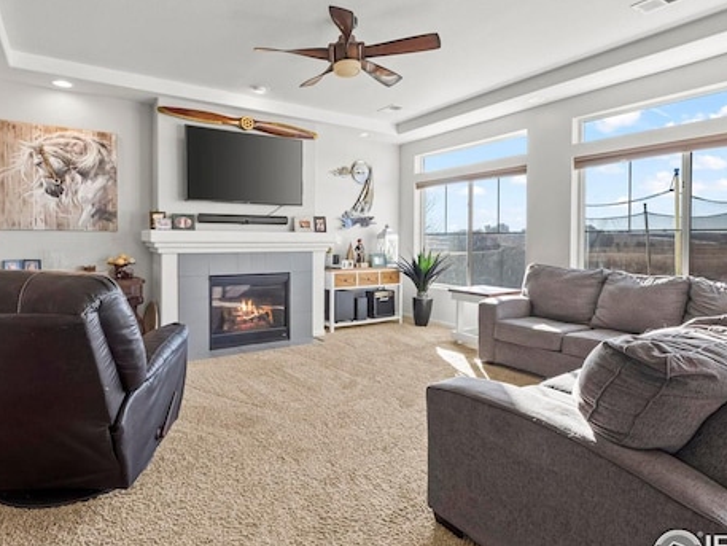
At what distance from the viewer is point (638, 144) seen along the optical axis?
414 centimetres

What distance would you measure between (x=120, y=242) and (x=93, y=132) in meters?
1.07

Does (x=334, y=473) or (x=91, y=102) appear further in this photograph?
(x=91, y=102)

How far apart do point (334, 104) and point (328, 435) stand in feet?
12.3

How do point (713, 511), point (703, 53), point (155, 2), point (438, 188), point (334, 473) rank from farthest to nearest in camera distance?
point (438, 188) → point (703, 53) → point (155, 2) → point (334, 473) → point (713, 511)

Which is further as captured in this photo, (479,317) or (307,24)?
(479,317)

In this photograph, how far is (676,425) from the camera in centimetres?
117

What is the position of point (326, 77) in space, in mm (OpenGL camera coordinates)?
(-345, 1794, -4232)

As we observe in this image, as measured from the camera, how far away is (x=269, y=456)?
2.35 m

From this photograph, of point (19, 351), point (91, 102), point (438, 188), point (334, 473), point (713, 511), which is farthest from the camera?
point (438, 188)

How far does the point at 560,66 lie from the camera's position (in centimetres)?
411

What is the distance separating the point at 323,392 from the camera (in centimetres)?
336

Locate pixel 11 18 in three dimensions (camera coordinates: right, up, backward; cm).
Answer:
(-239, 173, -302)

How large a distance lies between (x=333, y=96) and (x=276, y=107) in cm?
65

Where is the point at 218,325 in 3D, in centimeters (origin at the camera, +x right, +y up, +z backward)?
(-148, -53, -465)

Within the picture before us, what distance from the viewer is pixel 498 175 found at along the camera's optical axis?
5.42 meters

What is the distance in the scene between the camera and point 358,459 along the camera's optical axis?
7.66ft

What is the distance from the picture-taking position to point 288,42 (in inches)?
138

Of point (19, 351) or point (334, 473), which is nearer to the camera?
point (19, 351)

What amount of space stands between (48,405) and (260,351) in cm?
315

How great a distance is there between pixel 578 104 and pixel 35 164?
199 inches

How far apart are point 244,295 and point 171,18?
8.63 feet

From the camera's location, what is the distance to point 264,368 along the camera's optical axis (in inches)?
158
